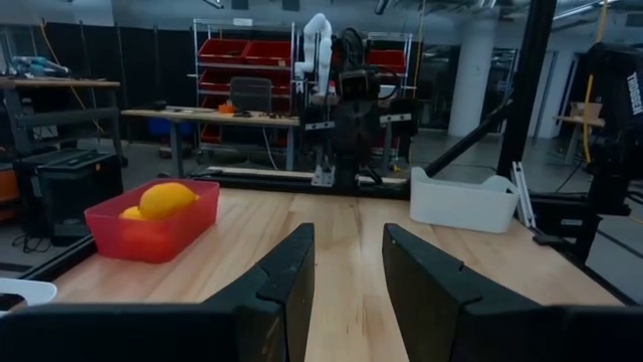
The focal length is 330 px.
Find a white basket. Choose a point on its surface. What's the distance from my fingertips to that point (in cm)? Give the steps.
Where the fingertips would meet: at (354, 241), depth ≈ 11.0 cm
White basket: at (472, 206), depth ≈ 60.0 cm
Forward = object depth - fingertip depth = 60.0 - 11.0 = 49.0 cm
Right of the fingertips ≈ 26.5 cm
Down from the fingertips ≈ 2.3 cm
Total distance = sqrt(forward^2 + right^2 + down^2) = sqrt(49.0^2 + 26.5^2 + 2.3^2) = 55.8 cm
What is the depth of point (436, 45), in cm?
443.2
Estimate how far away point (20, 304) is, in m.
0.28
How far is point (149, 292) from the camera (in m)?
0.40
